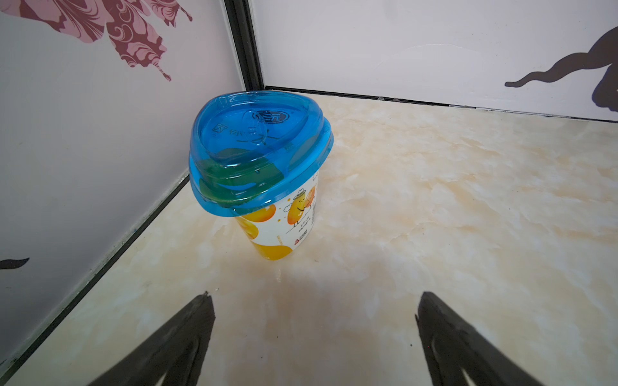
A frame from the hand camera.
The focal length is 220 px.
How far is the cup lid at [257, 147] displaced sideways from the gripper fingers?
Answer: 1.2 in left, roughly.
What depth would a depth sensor at the camera report for the cup lid at [257, 147]?
Answer: Estimated at 4.7 in.
Using the camera on the wrist, should the hand be nudged up or down to point right at the cup lid at [257, 147]?
Answer: Up from the camera's view.
